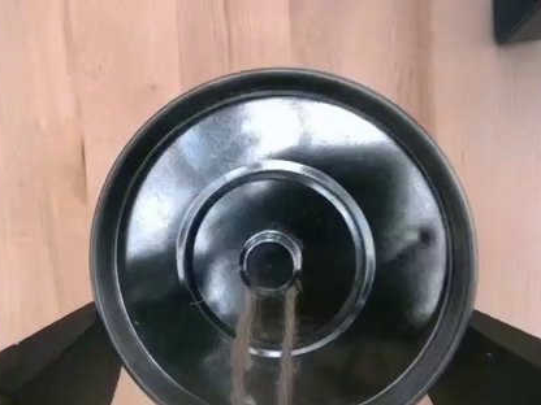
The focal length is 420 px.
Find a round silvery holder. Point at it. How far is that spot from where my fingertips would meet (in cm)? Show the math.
Where the fingertips would meet: at (267, 307), depth ≈ 10.9 cm
Round silvery holder: at (280, 188), depth ≈ 8.1 cm
Ahead = object depth - fingertip depth = 8.1 - 10.9 = -2.8 cm
Right of the fingertips ≈ 0.0 cm
Down from the fingertips ≈ -2.8 cm
Straight-line distance = √(ahead² + right² + down²) = √((-2.8)² + 0.0² + (-2.8)²) = 4.0 cm
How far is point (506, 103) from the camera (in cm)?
15.0
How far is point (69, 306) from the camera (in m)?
0.194
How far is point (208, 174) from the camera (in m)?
0.083
